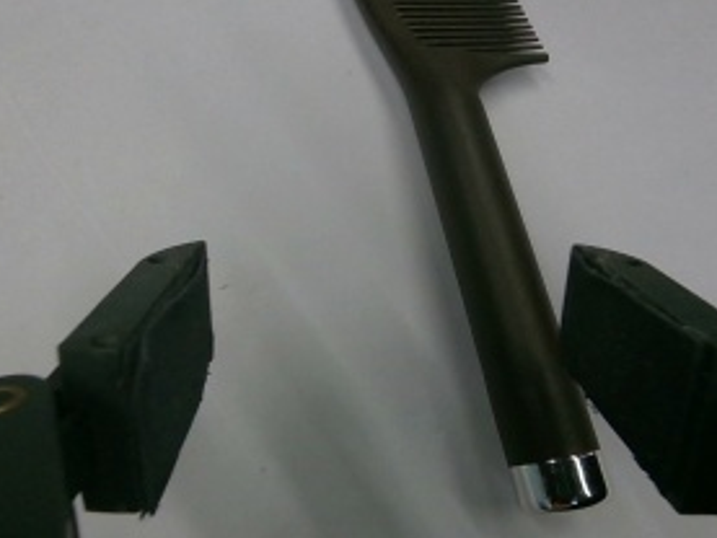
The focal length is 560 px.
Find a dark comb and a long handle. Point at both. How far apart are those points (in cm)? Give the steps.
Dark comb: pixel (446, 19), depth ≈ 16.2 cm
Long handle: pixel (537, 402), depth ≈ 10.8 cm
Gap across the image ≈ 9.6 cm
Depth gap = 16.2 - 10.8 = 5.4 cm
Distance = sqrt(gap across the image^2 + depth gap^2) = sqrt(9.6^2 + 5.4^2) = 11.0 cm
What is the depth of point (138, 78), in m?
0.15
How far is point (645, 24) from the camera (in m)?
0.18
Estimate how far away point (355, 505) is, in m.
0.12
